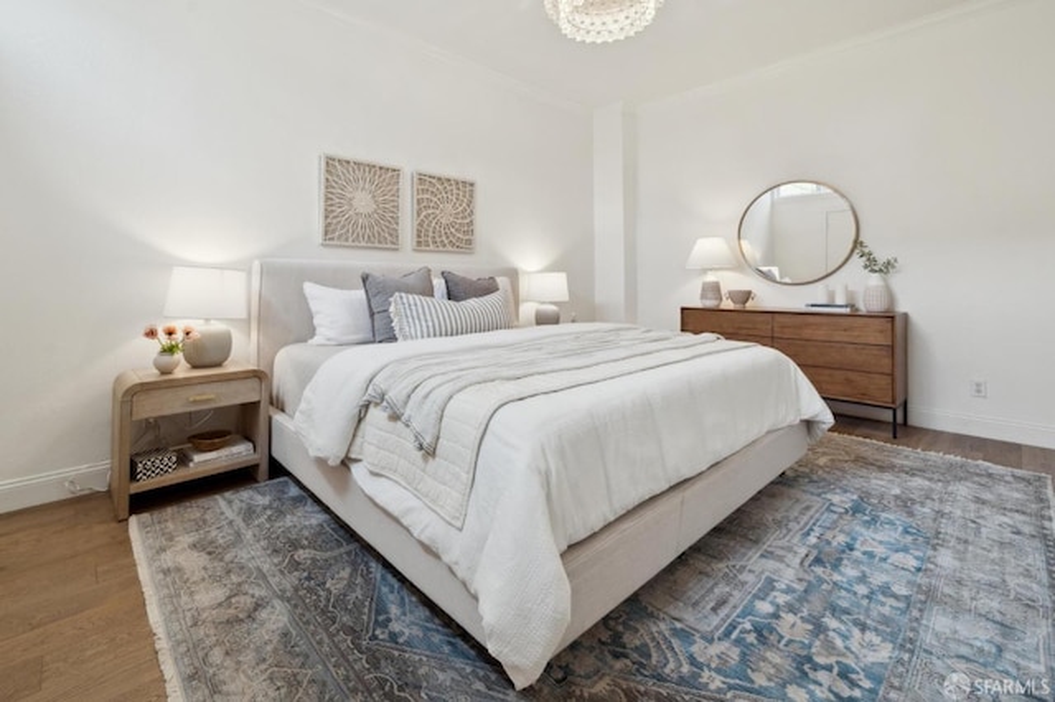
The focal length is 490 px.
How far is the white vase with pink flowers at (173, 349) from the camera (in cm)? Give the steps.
Opposite edges: (142, 336), (196, 336)
Actual size ≈ 25.8 cm
Apparent size = 196 − 142 = 54 px
Depth = focal length × actual size / apparent size = 490 × 25.8 / 54 = 234.1 cm
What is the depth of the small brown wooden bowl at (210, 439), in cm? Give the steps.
Opposite edges: (187, 443), (234, 434)
Actual size ≈ 23.1 cm
Apparent size = √((234 − 187)² + (443 − 434)²) = 48 px
Depth = focal length × actual size / apparent size = 490 × 23.1 / 48 = 235.8 cm
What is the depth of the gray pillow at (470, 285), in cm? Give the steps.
Opposite edges: (444, 281), (499, 289)
Actual size ≈ 35.7 cm
Apparent size = √((499 − 444)² + (289 − 281)²) = 56 px
Depth = focal length × actual size / apparent size = 490 × 35.7 / 56 = 312.4 cm
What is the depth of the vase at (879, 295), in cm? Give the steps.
Opposite edges: (877, 273), (877, 312)
Actual size ≈ 26.6 cm
Apparent size = 312 − 273 = 39 px
Depth = focal length × actual size / apparent size = 490 × 26.6 / 39 = 334.2 cm
